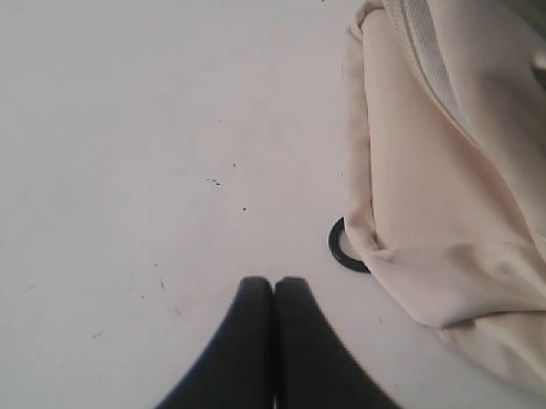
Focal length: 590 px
Along the depth axis, the point at (56, 249) lies beyond the duffel bag @ (472, 166) by 5.2 cm.
The point at (442, 292) is at a depth of 23.9 cm.
Taking the point at (286, 356) as the reference, the point at (4, 241) is farther away by 21.9 cm.
